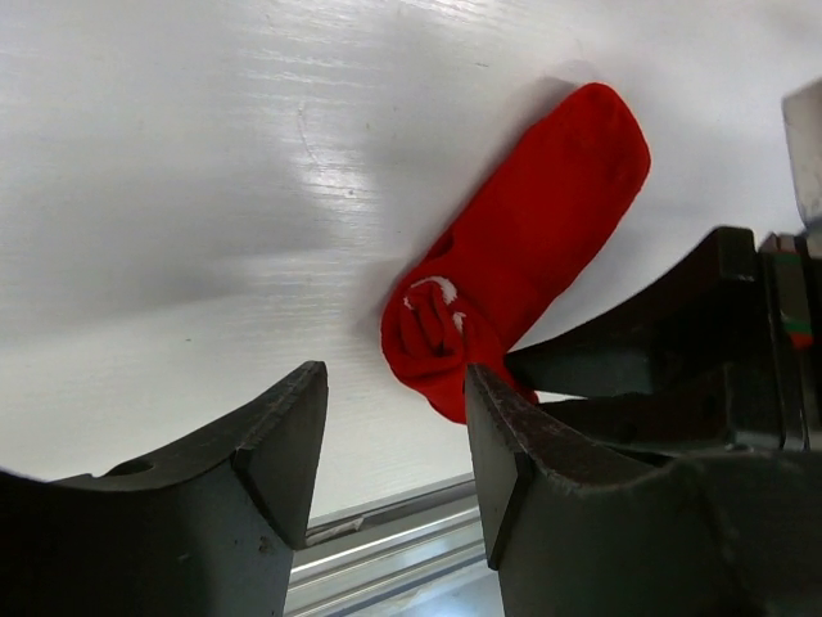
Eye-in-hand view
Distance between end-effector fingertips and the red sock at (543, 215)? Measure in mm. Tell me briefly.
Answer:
From the end effector fingertips to the red sock at (543, 215) it is 94 mm.
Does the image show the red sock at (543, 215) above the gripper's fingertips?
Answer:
Yes.
